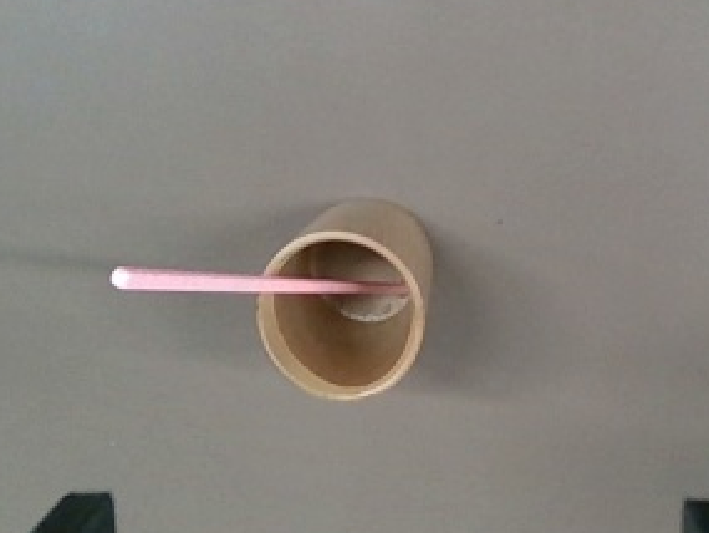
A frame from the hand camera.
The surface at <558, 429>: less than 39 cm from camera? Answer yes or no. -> No
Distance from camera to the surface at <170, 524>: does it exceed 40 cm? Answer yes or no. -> Yes
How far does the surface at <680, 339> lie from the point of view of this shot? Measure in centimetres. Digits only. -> 57.1
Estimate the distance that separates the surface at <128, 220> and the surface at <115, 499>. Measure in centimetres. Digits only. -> 17.8
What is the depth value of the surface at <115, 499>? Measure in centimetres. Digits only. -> 64.0
